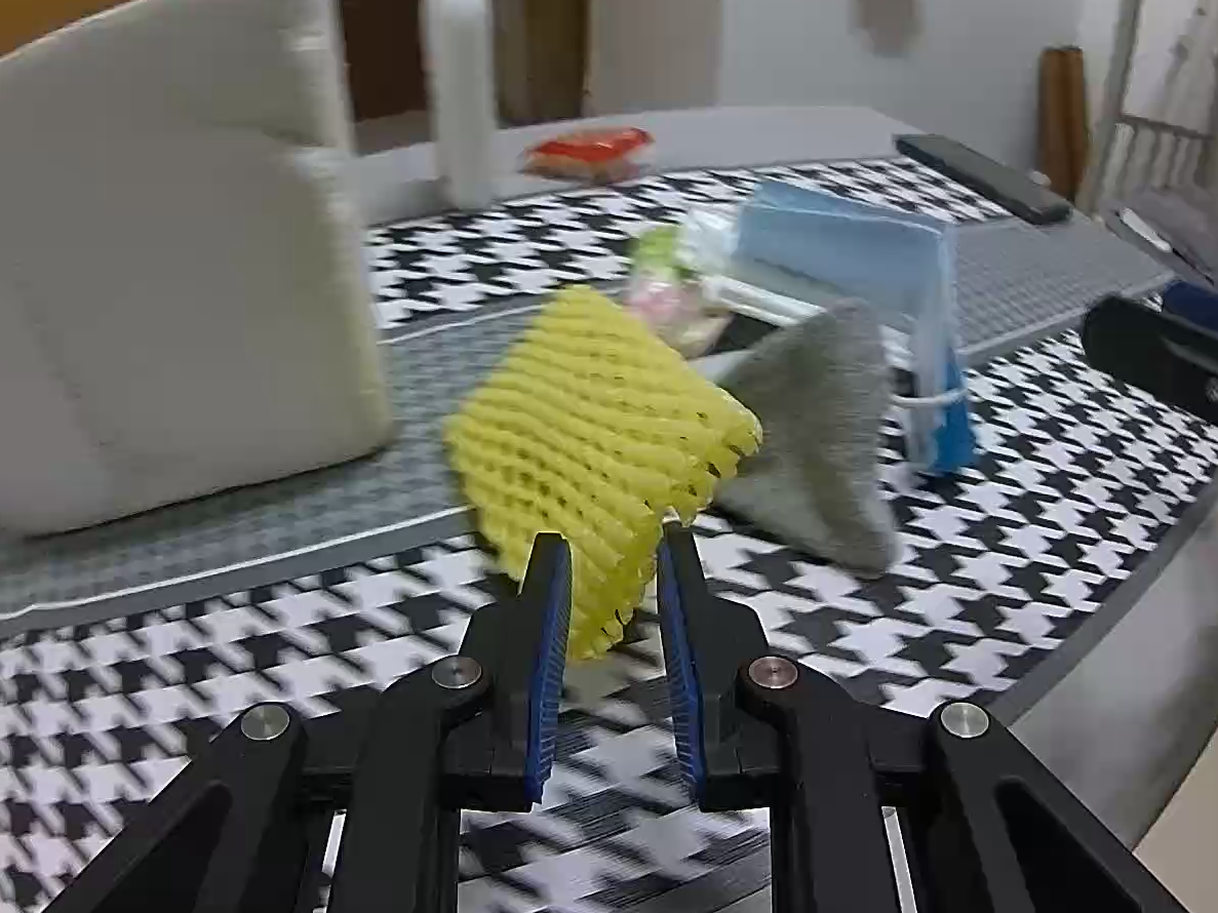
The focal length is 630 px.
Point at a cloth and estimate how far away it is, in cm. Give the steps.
Position in the image: (814, 384)
Endpoints: (797, 325), (807, 552)
Apparent span = √((807 - 797)² + (552 - 325)²) = 227 px
True span ≈ 6.6 cm
Depth = focal length × true span / apparent span = 630 × 6.6 / 227 = 18.3 cm
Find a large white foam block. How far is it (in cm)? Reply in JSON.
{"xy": [107, 245], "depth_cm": 12.6}
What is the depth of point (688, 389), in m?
0.140
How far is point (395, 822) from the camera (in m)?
0.050
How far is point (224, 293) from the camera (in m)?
0.151
